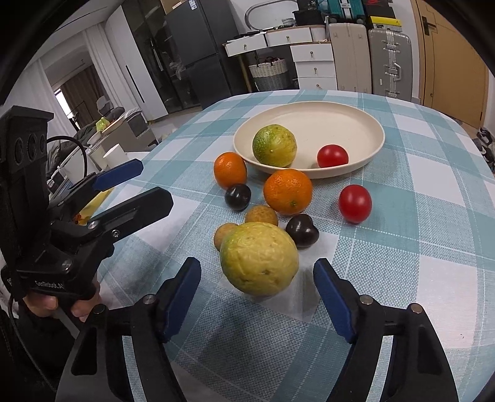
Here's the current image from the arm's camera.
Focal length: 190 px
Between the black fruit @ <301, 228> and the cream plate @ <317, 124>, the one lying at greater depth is the cream plate.
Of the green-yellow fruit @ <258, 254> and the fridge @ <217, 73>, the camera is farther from the fridge.
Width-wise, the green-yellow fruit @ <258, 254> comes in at 0.046 metres.
